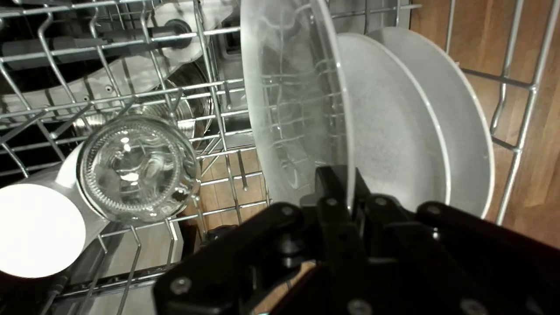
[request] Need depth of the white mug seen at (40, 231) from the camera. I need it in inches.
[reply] Approx. 10.3 inches
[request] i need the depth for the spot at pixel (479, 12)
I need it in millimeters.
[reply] Approx. 963 millimeters
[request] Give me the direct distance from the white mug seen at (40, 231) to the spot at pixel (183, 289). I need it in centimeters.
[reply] Approx. 24.8 centimeters
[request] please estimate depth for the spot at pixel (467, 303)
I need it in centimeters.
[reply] Approx. 7.0 centimeters
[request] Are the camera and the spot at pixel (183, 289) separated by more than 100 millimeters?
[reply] No
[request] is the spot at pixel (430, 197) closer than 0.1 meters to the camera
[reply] No
